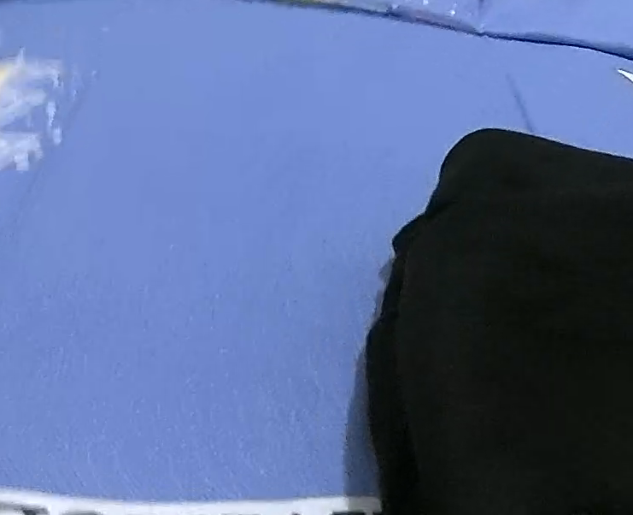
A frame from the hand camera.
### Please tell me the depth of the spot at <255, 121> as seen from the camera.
That's 33.9 cm.

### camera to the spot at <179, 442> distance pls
The depth is 19.6 cm.

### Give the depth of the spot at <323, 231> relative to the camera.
27.7 cm from the camera.

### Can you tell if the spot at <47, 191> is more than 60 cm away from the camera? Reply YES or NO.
NO

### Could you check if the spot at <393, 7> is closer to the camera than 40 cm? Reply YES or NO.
NO

